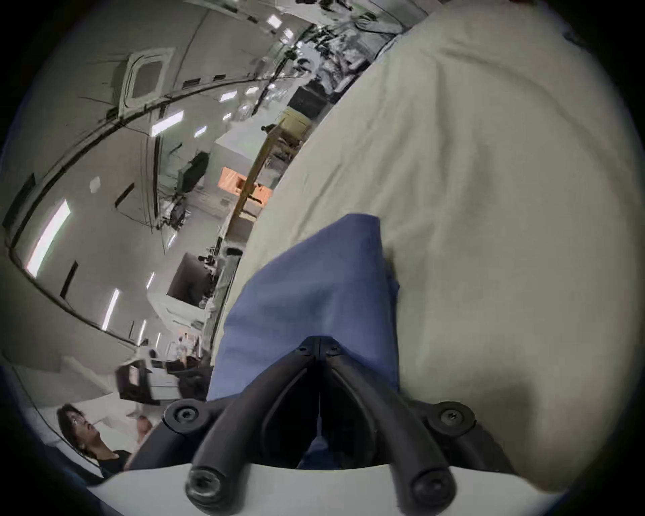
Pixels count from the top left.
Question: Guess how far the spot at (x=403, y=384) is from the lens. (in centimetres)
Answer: 7.2

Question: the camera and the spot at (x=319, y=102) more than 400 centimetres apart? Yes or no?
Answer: Yes.

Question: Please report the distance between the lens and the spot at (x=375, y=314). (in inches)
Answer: 3.5

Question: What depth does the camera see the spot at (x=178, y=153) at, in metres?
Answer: 6.014

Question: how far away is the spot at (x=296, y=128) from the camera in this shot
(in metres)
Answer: 6.485

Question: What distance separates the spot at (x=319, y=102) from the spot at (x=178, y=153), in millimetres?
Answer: 6450

